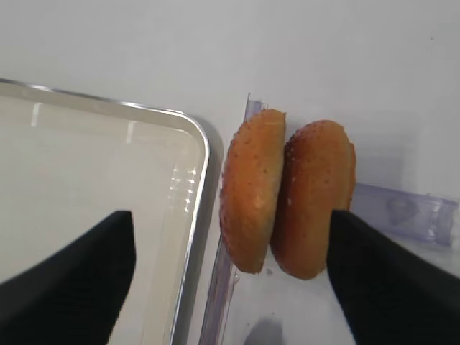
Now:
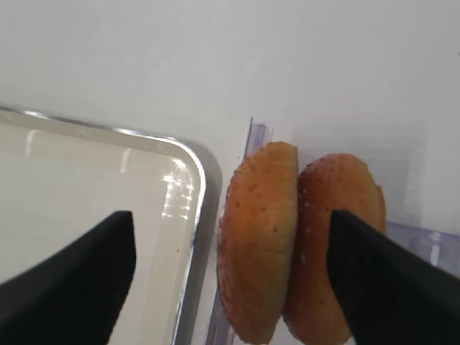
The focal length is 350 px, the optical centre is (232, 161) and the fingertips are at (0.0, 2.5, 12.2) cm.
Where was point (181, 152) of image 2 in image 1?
[187, 124]
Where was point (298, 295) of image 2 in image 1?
[285, 232]
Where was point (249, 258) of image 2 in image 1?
[244, 199]
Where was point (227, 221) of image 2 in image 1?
[228, 168]
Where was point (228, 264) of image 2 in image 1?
[229, 203]
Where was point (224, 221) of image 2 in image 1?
[225, 170]
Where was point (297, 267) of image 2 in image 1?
[285, 209]
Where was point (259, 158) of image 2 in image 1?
[254, 120]
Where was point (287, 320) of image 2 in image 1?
[277, 257]
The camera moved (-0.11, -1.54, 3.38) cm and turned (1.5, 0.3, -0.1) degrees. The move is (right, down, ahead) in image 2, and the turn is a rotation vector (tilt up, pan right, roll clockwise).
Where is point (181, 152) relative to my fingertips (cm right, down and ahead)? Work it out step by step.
Match in image 1: (187, 124)
Lens distortion: small
With the camera's turn undone = (187, 124) rotated by (-1.5, -0.3, 0.1) degrees = (185, 133)
Shift in y = 133 - 152 = -19 px
Pixels from centre = 133 - 161 = -28 px
Depth = (focal length * move down - pixels from centre * move ahead) / shift = (350 * (-1.54) - (-28) * 3.38) / (-19) = (-539 - (-94.64)) / (-19) = -444.36 / (-19) = 23.4 cm
Right of the camera = (x - centre x) * depth / focal length = (181 - 232) * 23.4 / 350 = -3.4 cm
Down from the camera = (y - centre y) * depth / focal length = (152 - 161) * 23.4 / 350 = -0.6 cm
Offset = (right, down, depth) - fingertips = (-3.4, -0.6, 23.4) - (0.0, 2.5, 12.2) = (-3.4, -3.1, 11.2) cm
If I closed now, would that point be between the fingertips? no
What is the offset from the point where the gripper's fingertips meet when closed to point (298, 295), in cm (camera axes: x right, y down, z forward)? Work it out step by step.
Match in image 1: (285, 232)
Lens distortion: small
With the camera's turn undone = (285, 232) rotated by (-1.5, -0.3, 0.1) degrees = (283, 242)
Shift in y = 242 - 295 = -53 px
Pixels from centre = 242 - 161 = 81 px
Depth = (focal length * move down - pixels from centre * move ahead) / shift = (350 * (-1.54) - 81 * 3.38) / (-53) = (-539 - 273.78) / (-53) = -812.78 / (-53) = 15.3 cm
Right of the camera = (x - centre x) * depth / focal length = (298 - 232) * 15.3 / 350 = 2.9 cm
Down from the camera = (y - centre y) * depth / focal length = (295 - 161) * 15.3 / 350 = 5.9 cm
Offset = (right, down, depth) - fingertips = (2.9, 5.9, 15.3) - (0.0, 2.5, 12.2) = (2.9, 3.4, 3.1) cm
If I closed now, would that point be between the fingertips? no
